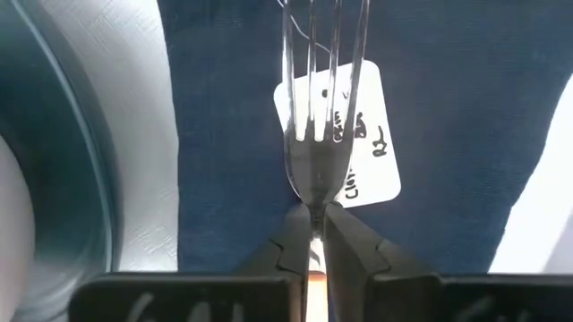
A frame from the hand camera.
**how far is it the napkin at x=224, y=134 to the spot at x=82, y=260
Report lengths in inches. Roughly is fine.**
roughly 4 in

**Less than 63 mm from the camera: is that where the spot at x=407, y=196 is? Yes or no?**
no

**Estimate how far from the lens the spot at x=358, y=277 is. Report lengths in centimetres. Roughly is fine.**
roughly 7 cm

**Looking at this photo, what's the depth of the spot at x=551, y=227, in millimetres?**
roughly 100 mm

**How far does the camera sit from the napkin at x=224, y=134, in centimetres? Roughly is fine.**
roughly 11 cm

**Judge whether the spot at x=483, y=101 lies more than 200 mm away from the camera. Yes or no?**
no

